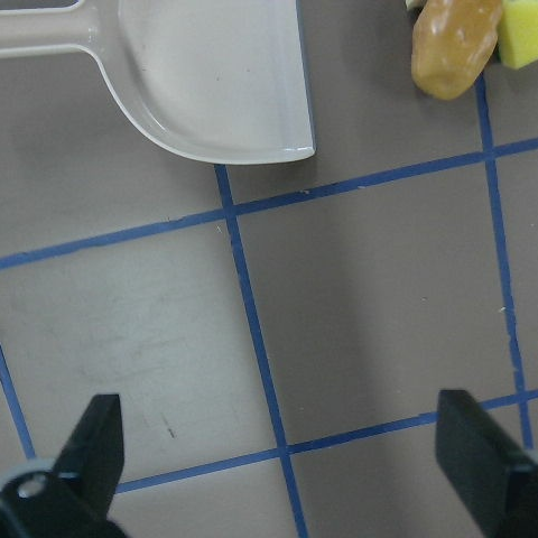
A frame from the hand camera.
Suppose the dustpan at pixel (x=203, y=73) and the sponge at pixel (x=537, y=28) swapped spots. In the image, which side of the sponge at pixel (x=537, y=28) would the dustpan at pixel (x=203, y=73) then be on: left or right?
right

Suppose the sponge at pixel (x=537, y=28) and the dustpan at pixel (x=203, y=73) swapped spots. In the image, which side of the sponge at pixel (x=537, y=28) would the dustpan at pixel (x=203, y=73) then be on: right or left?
right

